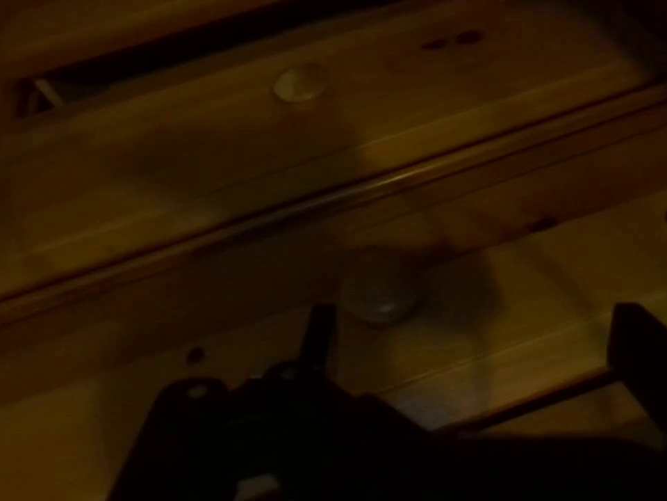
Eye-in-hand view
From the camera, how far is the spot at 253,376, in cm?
Roughly 27.5 cm from the viewpoint.
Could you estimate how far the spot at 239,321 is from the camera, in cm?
I'd estimate 29.9 cm.
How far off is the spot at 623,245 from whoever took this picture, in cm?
Roughly 26.9 cm.
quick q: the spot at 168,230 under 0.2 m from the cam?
Nope
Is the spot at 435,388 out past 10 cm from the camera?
Yep
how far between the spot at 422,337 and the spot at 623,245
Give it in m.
Just about 0.124 m.
